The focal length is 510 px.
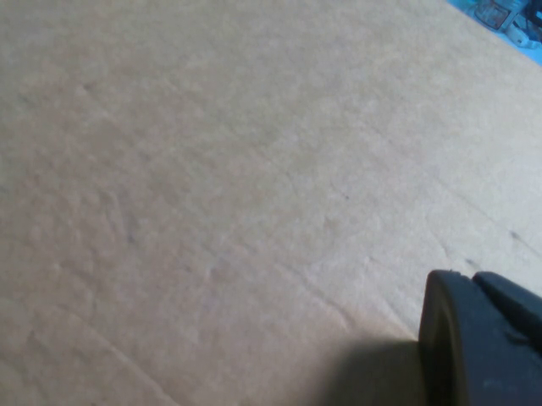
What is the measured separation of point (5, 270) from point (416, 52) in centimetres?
27.6

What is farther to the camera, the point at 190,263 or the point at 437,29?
the point at 437,29

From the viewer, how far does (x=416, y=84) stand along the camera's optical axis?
0.316 meters

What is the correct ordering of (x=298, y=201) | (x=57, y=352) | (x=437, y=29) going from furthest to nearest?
(x=437, y=29) > (x=298, y=201) > (x=57, y=352)

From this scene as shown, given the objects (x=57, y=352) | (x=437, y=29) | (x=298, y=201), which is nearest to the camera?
(x=57, y=352)

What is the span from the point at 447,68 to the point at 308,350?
0.761 ft

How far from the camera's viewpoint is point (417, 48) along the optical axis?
343 millimetres

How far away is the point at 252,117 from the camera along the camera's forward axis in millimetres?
254

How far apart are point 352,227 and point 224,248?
0.062 m

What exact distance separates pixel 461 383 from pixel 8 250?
0.510 ft

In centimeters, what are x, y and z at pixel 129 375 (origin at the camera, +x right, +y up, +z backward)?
(-4.5, -5.3, -16.3)

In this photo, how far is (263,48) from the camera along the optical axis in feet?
0.953

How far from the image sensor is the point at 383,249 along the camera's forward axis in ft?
0.748

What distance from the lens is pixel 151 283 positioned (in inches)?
7.27

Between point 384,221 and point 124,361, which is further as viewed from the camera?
point 384,221

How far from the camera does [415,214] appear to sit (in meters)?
0.248

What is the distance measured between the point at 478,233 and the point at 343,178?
0.236ft

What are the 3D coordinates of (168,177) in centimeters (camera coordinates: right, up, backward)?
(-4.3, 1.3, -21.6)

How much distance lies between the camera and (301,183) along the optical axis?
0.777ft

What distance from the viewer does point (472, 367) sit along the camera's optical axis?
3.07 inches

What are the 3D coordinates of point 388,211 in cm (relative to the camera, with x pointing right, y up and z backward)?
(5.5, -0.1, -24.3)

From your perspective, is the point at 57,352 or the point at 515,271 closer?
the point at 57,352
